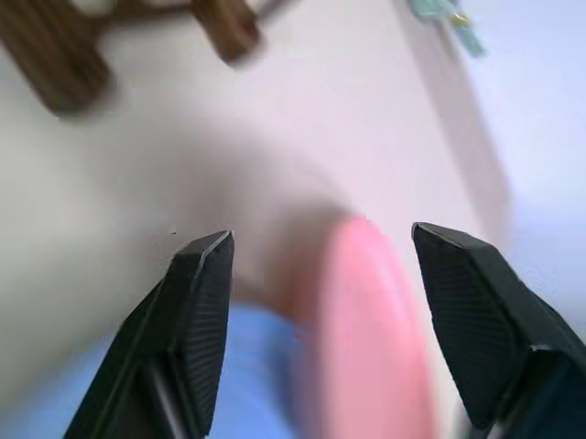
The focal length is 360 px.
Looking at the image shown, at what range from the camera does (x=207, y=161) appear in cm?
17.7

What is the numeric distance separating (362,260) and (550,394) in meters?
0.187

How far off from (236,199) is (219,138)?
0.033m

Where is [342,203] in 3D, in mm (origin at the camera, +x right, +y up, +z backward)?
(38, 11, -252)

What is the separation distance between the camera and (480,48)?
62.1 centimetres

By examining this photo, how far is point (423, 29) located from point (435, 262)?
20.96 inches

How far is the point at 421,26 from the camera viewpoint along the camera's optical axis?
0.509 metres

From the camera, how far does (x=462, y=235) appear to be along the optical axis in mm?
86

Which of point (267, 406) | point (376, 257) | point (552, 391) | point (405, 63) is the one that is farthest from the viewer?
point (405, 63)

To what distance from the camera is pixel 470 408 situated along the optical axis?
0.072 m

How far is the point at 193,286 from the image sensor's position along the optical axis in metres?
0.070

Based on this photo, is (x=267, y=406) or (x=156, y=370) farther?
(x=267, y=406)

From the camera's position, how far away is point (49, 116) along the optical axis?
0.437 feet

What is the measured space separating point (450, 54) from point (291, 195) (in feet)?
1.662

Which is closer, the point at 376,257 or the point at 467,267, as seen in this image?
the point at 467,267

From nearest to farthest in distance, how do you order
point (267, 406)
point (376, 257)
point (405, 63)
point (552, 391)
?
point (552, 391) → point (267, 406) → point (376, 257) → point (405, 63)

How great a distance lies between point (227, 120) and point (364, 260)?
0.423ft

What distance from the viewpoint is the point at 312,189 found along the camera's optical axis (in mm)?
232

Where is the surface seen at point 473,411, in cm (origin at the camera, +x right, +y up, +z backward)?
(3.7, -3.8, -7.1)

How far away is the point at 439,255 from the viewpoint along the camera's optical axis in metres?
0.087

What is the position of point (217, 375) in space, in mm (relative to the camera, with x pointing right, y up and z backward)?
(-16, -35, -79)

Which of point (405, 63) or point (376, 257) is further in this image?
point (405, 63)
